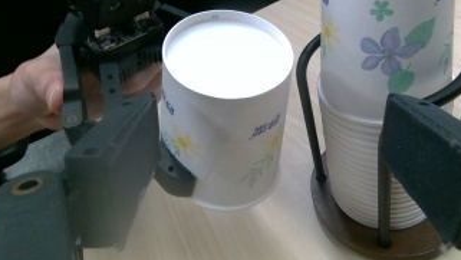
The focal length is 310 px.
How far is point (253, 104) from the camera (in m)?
0.11
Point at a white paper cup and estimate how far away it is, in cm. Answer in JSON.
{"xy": [226, 49], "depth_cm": 12.9}
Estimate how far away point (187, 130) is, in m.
0.13
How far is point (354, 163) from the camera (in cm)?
18.0
